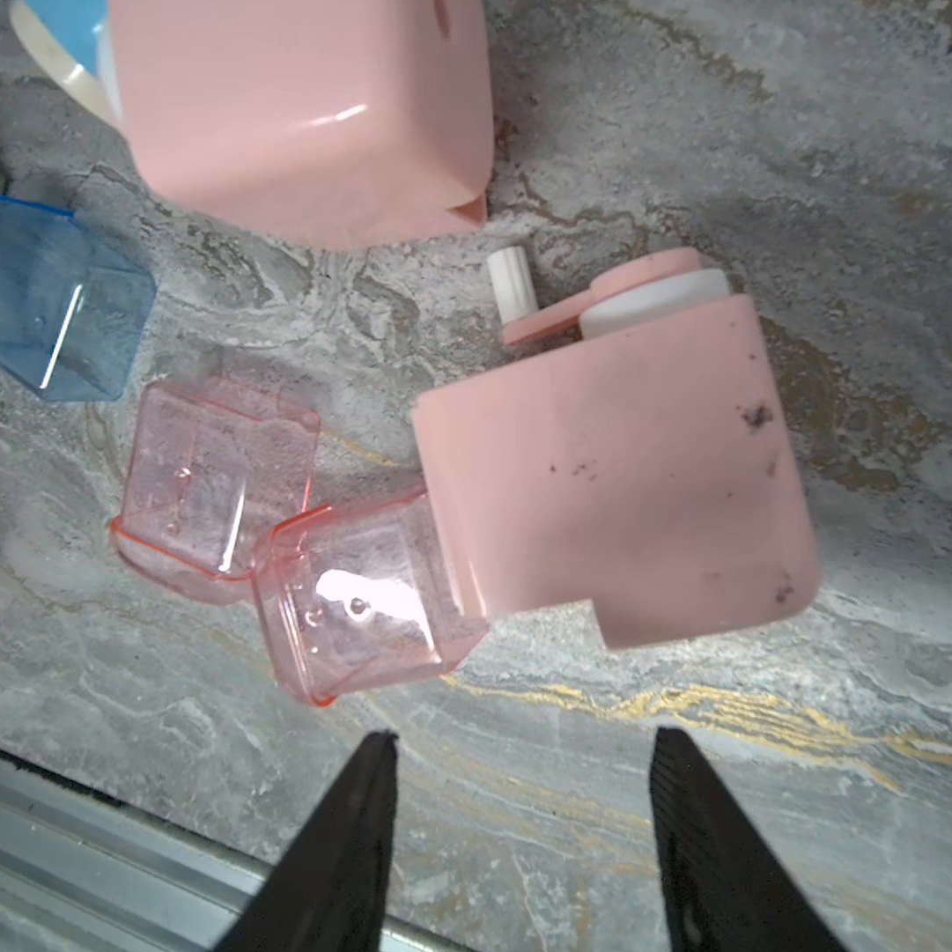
<question>Would the hand remain short of the pink pencil sharpener at (615, 479) following a 7.8 centimetres forward move along its axis? Write 1 for yes and 0 for no.</question>
<answer>0</answer>
<question>lateral delta fingertips to the pink pencil sharpener at (615, 479)
[centimetres] Number only. Positive means right.</question>
<answer>+1.6</answer>
